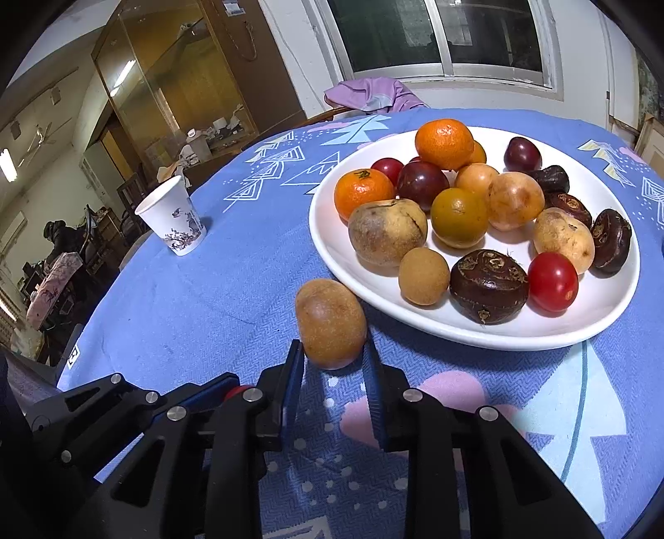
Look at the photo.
- pixel (213,143) camera range: 46.5 inches.
- pixel (211,243) z-depth: 10.9 inches.
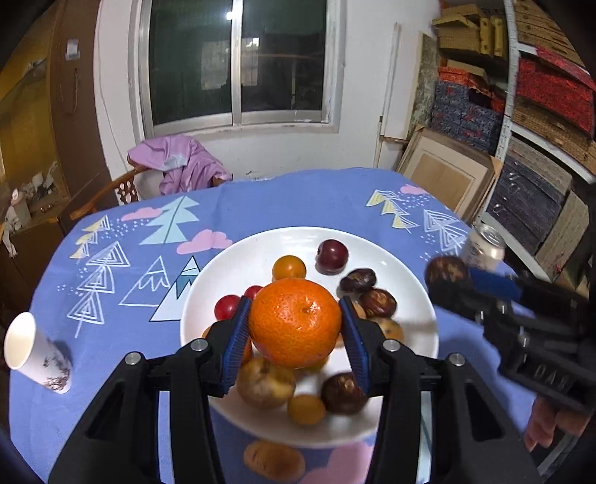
- pixel (247,93) camera range: 42.3 inches.
- pixel (301,336) z-depth: 3.6 inches.
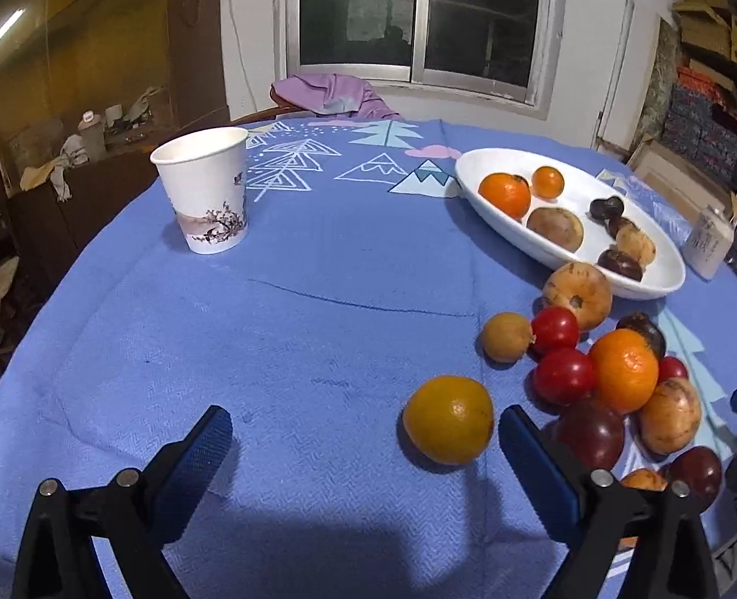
- pixel (260,557) camera range: 3.6 inches.
- pixel (214,323) z-depth: 7.1 inches.
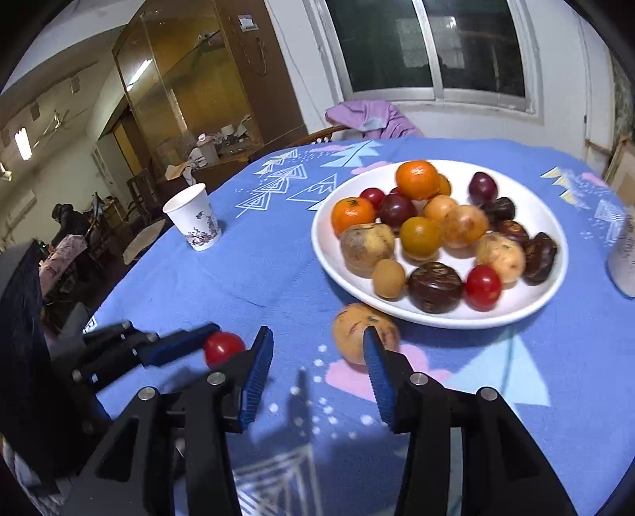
- pixel (232,278) camera range: 10.7 inches.
- pixel (253,85) z-depth: 35.5 inches.
